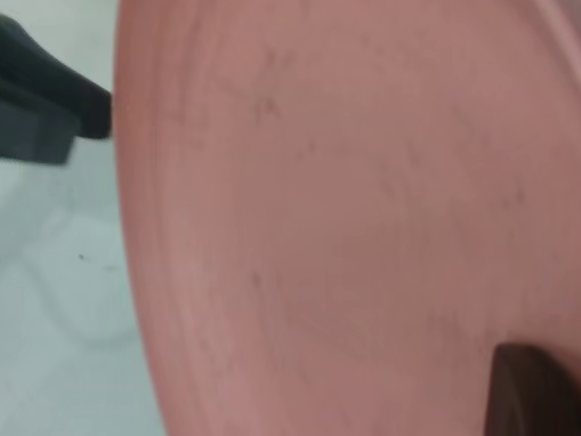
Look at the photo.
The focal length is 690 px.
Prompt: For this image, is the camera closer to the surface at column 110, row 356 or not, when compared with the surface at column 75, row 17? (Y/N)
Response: Y

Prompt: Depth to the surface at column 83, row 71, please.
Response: 23.1 inches

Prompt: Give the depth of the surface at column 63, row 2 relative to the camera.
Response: 25.5 inches

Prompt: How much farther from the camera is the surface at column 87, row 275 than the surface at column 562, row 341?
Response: 14.8 inches

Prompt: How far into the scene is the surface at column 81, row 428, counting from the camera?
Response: 17.3 inches

